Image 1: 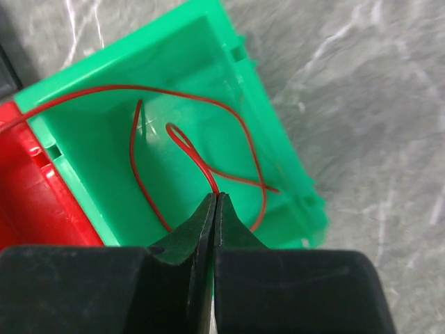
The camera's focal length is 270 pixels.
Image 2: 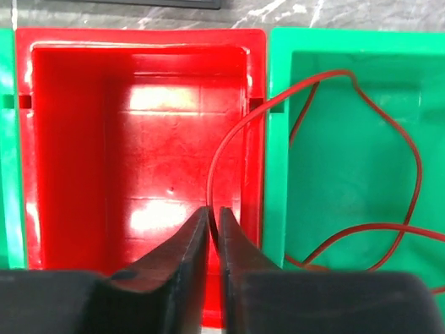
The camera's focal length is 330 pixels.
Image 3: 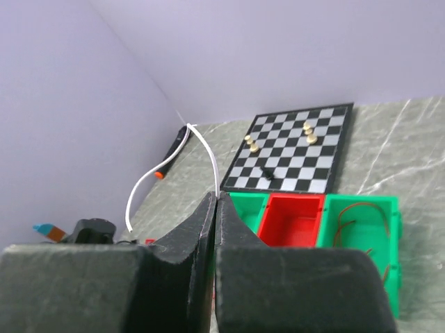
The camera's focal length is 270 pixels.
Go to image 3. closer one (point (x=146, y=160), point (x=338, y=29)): Point (x=338, y=29)
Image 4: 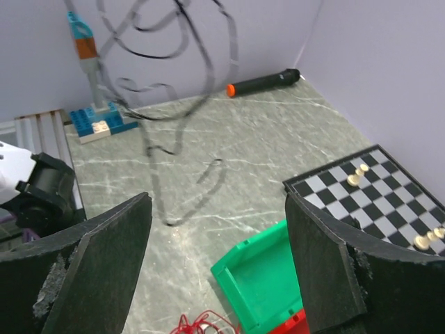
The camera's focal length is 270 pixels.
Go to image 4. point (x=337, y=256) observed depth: 7.8 cm
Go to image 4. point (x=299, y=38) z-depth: 82.7 cm
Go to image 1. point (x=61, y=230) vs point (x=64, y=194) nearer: Point (x=64, y=194)
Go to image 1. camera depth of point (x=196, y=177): 22.9 cm
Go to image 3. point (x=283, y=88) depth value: 82.1 cm
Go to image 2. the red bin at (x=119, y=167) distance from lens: 24.1 cm
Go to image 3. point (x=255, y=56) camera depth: 77.7 cm
